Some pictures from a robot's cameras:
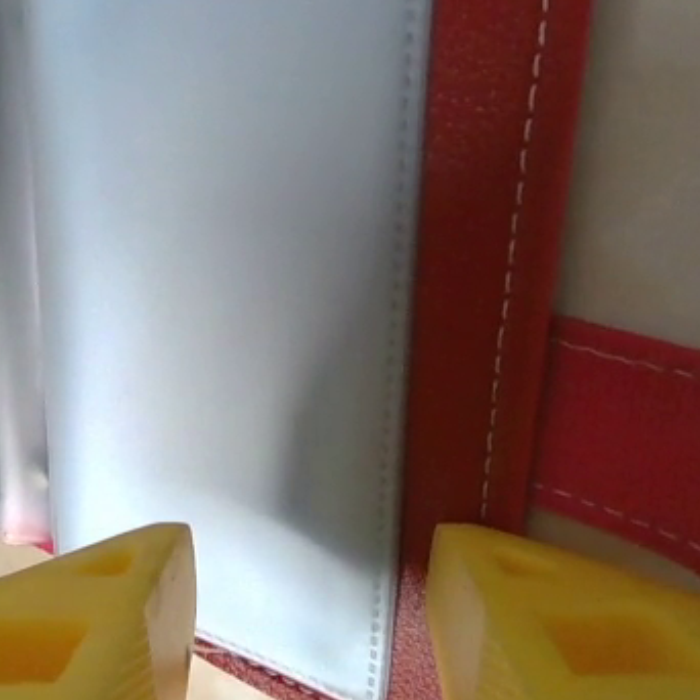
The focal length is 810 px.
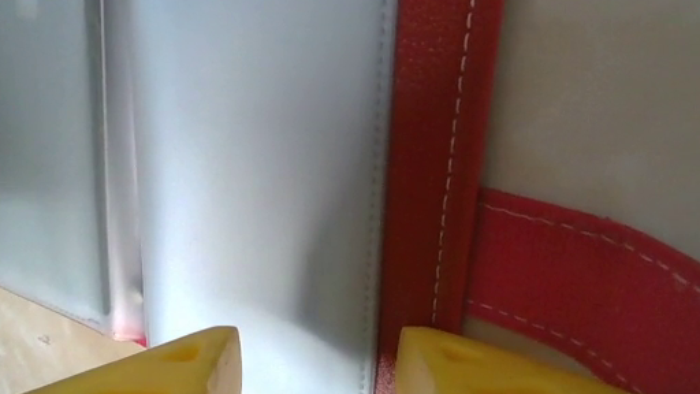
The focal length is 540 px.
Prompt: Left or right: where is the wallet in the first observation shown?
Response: Left

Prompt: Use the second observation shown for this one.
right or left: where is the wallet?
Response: Left

